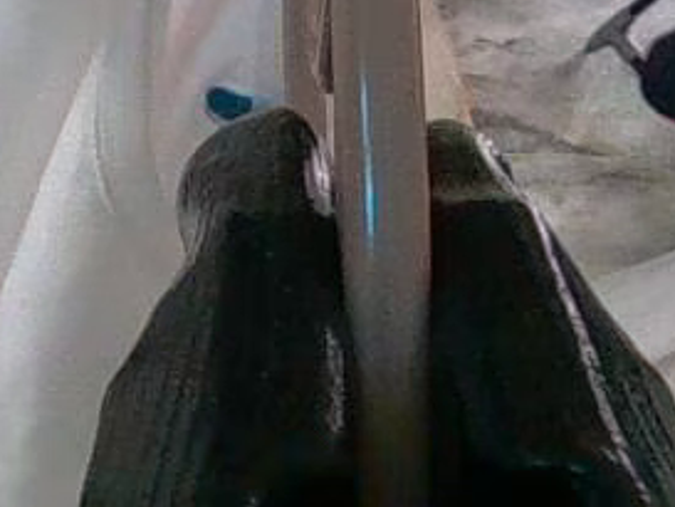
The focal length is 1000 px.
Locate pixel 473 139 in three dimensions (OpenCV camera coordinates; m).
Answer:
(0.011, -0.009, 0.081)

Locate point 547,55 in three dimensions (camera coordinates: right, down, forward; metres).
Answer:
(0.247, -0.234, 1.179)

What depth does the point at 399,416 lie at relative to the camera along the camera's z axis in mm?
66

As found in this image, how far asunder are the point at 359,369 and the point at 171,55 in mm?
150

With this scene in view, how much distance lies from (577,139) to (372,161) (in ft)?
3.635

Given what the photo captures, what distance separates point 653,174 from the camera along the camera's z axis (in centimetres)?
116.4

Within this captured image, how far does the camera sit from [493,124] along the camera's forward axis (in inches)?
43.27

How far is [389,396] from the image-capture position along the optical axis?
0.215ft

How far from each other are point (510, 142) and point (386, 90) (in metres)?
1.048

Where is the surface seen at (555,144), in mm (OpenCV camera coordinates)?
(241, -122, 1123)

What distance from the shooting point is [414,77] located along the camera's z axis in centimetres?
7.4

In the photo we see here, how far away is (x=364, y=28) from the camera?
0.243 feet

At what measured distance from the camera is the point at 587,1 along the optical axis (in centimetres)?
125.2

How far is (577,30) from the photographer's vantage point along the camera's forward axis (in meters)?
1.220

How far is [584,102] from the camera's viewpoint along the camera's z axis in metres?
1.170

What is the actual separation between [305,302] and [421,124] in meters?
0.017

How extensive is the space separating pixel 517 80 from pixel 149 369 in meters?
1.121
